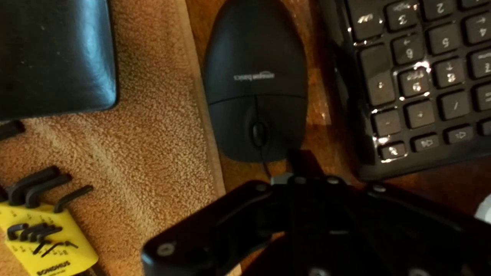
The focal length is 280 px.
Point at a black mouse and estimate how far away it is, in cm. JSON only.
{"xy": [254, 70], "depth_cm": 15.4}
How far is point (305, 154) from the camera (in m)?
0.157
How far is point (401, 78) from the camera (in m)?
0.158
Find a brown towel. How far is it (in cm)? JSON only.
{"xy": [135, 150], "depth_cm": 19.5}
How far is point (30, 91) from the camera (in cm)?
16.7
